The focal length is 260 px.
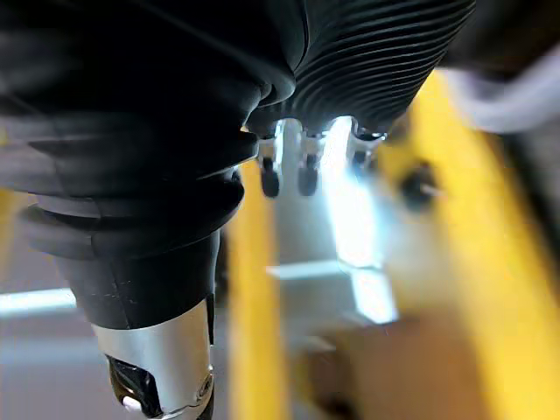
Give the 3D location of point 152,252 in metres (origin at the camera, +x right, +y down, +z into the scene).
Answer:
(-0.028, 0.007, 0.060)

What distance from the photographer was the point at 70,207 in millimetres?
53

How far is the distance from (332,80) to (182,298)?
0.078 m

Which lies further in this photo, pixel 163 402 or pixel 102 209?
pixel 163 402

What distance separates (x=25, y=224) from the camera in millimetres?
55

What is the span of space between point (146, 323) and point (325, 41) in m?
0.086

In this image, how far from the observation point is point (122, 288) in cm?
6.4

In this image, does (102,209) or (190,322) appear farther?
(190,322)

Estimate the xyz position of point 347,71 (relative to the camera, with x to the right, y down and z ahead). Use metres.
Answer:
(0.021, -0.043, 0.076)

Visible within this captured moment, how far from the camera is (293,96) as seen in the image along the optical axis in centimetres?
8.8

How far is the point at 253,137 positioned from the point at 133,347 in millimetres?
67

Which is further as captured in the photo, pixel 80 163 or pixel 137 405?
pixel 137 405

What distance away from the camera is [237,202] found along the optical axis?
73mm

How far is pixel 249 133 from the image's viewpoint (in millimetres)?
67

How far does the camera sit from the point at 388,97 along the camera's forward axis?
0.291 ft

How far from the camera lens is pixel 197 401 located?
3.62 inches

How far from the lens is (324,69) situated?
0.248ft

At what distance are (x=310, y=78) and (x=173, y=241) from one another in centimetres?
6.2

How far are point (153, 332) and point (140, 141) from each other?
0.053 m

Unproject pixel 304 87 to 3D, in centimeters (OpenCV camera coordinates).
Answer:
(1.0, -4.2, 8.3)

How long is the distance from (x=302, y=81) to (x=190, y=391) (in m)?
0.108
